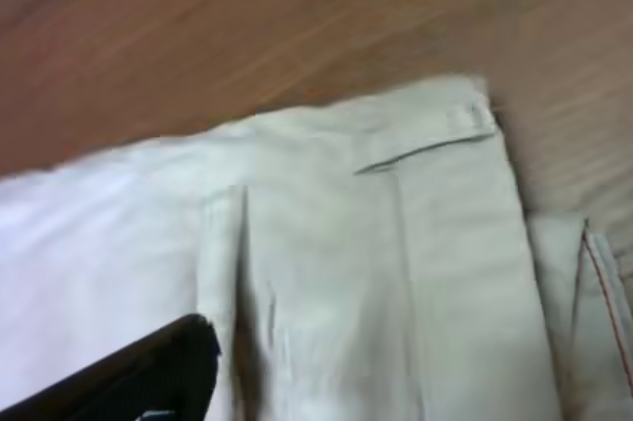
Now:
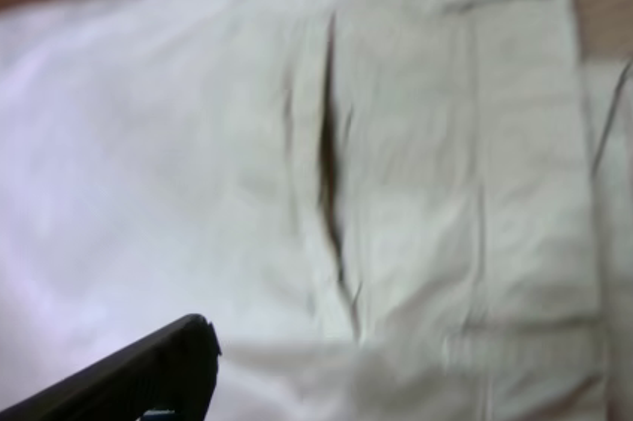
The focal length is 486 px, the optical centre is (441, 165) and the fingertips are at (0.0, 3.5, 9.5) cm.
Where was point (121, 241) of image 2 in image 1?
out of view
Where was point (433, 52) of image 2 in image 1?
[357, 221]
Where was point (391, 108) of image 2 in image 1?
[316, 293]
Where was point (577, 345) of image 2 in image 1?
out of view
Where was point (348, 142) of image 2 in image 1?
[273, 340]
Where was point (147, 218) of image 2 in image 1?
out of view
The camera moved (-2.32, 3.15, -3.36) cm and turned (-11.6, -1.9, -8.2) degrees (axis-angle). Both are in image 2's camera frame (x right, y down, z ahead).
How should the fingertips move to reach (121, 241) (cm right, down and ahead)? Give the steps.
Match in image 1: out of view, so can't triangulate
Depth ≈ 25.5 cm
Right of the camera ≈ -17.0 cm
Down from the camera ≈ 4.0 cm
From the fingertips = (right, down, depth) - fingertips = (-17.0, 4.0, 25.5) - (0.0, 3.5, 9.5) = (-17.0, 0.5, 16.0) cm
Between the fingers? no
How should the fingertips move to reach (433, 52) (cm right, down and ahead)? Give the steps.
Match in image 1: (357, 221)
Lens distortion: small
Corrected for the turn = (357, 221) rotated by (11.6, 1.9, 8.2) degrees = (373, 111)
Parallax in x = 373 - 433 = -60 px
Pixels from centre = 373 - 441 = -68 px
Depth = (focal length × move right - pixels from centre × move ahead) / parallax = (486 × (-2.32) - (-68) × (-3.36)) / (-60) = (-1127.52 - 228.48) / (-60) = -1356 / (-60) = 22.6 cm
Right of the camera = (x - centre x) × depth / focal length = (433 - 441) × 22.6 / 486 = -0.4 cm
Down from the camera = (y - centre y) × depth / focal length = (52 - 165) × 22.6 / 486 = -5.3 cm
From the fingertips = (right, down, depth) - fingertips = (-0.4, -5.3, 22.6) - (0.0, 3.5, 9.5) = (-0.4, -8.8, 13.1) cm
Between the fingers? no
